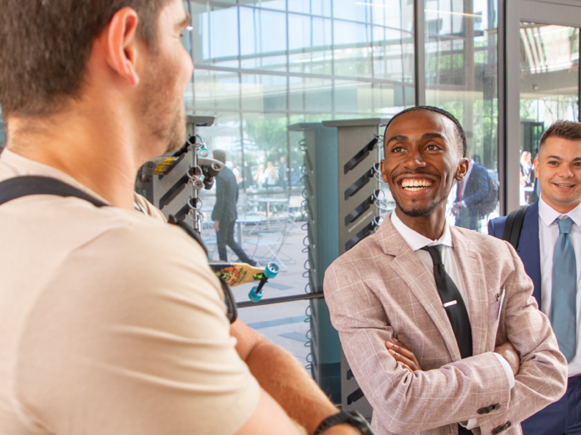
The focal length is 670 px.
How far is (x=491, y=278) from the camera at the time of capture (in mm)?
1584

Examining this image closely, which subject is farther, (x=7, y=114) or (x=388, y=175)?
(x=388, y=175)

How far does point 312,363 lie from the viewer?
14.1 ft

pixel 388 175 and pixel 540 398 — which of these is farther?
pixel 388 175

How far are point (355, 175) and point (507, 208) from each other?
1.60 m

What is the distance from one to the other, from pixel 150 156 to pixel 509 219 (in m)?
1.92

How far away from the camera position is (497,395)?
4.52 feet

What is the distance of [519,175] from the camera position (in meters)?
4.92

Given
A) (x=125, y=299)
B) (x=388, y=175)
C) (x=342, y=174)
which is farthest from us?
(x=342, y=174)

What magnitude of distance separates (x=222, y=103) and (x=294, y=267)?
43.5 inches

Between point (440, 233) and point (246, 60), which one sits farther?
point (246, 60)

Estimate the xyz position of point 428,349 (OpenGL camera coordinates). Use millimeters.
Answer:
(306, -291, -1463)

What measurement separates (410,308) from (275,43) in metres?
3.06

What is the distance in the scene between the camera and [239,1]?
4.14 m

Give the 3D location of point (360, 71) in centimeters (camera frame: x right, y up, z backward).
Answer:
(47, 98, -448)

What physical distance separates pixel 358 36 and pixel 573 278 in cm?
268

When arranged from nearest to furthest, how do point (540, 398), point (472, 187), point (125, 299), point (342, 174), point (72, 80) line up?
point (125, 299) → point (72, 80) → point (540, 398) → point (342, 174) → point (472, 187)

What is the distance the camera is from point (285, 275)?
4.21 metres

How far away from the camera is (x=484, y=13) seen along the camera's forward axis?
4.80 meters

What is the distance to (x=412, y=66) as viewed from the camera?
459 centimetres

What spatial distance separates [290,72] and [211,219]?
1.05m

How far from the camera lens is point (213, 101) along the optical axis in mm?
4102

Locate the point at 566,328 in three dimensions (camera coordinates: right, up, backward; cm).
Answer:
(93, -37, -219)
